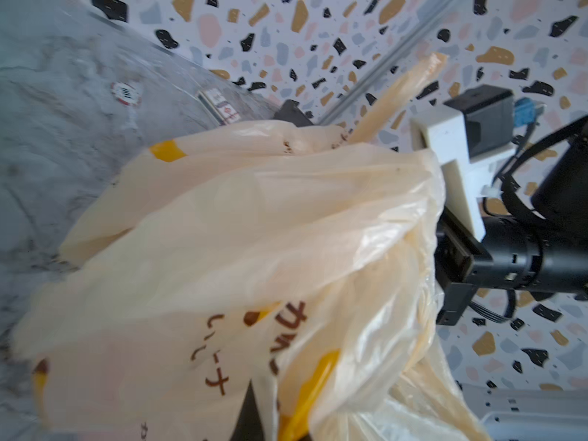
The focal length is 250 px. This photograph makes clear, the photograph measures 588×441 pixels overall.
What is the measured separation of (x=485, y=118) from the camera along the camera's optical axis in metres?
0.140

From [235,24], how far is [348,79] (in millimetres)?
414

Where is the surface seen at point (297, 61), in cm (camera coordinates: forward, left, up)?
(68.1, -0.6, 39.9)

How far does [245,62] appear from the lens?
0.617 meters

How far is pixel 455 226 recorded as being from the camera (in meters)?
0.191

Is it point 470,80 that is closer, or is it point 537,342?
point 537,342

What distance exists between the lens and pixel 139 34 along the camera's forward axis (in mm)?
466

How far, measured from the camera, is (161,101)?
0.413 meters

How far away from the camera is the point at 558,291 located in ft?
0.648

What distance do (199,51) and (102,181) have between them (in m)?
0.400

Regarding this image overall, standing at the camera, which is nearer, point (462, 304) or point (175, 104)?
point (462, 304)

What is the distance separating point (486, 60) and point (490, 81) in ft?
0.166

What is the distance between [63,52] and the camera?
0.323m

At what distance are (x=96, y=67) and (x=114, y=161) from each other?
156 millimetres

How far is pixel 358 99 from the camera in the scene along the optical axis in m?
0.869

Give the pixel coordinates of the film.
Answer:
[230, 236]

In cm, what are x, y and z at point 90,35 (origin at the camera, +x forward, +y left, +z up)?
(36.7, 31.6, 27.0)

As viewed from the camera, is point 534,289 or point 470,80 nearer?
point 534,289
